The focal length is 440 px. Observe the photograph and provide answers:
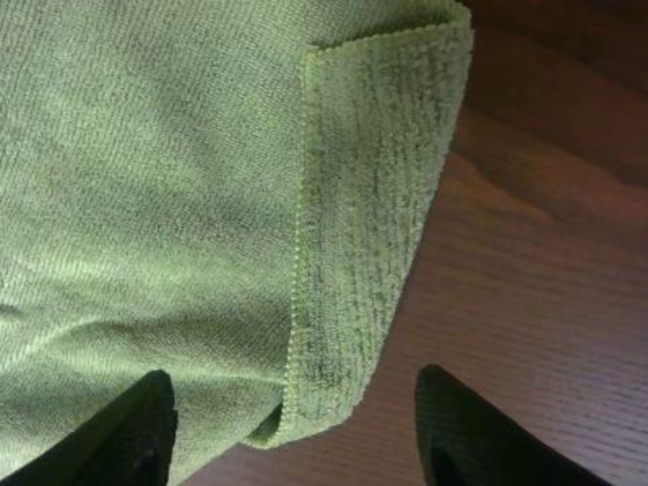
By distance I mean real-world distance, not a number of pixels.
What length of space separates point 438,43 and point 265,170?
0.066m

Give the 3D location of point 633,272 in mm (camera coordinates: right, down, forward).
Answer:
(115, 11, 173)

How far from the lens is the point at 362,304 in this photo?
0.150 metres

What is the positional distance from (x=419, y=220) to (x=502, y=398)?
10.0 centimetres

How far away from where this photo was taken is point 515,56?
14.2 cm

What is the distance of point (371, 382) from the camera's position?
0.615ft

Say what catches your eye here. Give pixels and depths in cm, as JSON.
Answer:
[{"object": "cloth", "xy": [62, 203], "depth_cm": 15.2}]

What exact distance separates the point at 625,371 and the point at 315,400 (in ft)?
0.429

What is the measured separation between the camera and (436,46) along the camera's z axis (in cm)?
12.5

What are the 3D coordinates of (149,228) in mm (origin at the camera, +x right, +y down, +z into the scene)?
(-64, -5, 156)

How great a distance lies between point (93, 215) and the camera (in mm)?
154

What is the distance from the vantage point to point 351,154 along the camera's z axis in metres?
0.139

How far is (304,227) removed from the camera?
14.7 centimetres

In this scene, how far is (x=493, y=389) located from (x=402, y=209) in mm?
99

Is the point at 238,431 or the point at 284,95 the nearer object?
the point at 284,95

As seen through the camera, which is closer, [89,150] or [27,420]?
[89,150]

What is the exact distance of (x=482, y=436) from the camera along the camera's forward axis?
0.066 m

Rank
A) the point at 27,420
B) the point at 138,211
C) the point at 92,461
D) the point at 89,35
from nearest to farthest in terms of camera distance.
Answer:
1. the point at 92,461
2. the point at 89,35
3. the point at 138,211
4. the point at 27,420
